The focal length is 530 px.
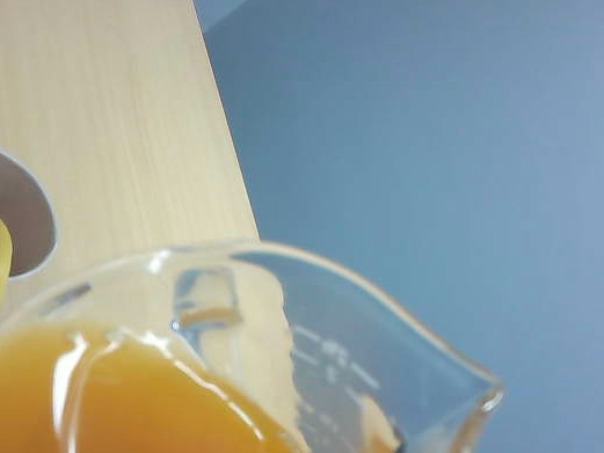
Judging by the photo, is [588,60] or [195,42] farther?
[588,60]

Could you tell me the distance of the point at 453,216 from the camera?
1496 mm

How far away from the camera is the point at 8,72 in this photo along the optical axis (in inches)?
16.38

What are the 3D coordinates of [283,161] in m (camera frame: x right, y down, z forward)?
(-0.066, -0.230, 1.866)

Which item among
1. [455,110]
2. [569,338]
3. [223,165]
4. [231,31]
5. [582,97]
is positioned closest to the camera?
[223,165]

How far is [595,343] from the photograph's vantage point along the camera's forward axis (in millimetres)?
1248

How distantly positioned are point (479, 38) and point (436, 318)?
839mm

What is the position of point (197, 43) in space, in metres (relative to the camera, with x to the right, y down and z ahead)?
(-0.148, -0.260, 0.751)

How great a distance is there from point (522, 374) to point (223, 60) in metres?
1.613

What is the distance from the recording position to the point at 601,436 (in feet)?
3.945

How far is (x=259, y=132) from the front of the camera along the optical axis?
6.452 feet

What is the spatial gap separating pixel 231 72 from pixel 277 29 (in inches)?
9.78

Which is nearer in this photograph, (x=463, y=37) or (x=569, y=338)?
(x=569, y=338)

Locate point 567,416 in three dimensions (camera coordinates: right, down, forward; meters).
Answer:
(0.617, 0.443, 1.244)

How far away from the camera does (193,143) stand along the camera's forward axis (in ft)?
2.018

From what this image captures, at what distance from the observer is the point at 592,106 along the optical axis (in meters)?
1.385

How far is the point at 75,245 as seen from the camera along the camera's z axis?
397mm

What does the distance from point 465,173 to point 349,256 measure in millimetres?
417

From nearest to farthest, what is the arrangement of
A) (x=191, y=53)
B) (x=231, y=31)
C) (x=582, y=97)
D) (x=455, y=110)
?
(x=191, y=53) < (x=582, y=97) < (x=455, y=110) < (x=231, y=31)

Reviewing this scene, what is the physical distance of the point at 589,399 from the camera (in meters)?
1.230

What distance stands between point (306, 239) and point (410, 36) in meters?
0.737

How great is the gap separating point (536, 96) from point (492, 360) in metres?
0.720

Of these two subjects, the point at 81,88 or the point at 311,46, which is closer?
the point at 81,88
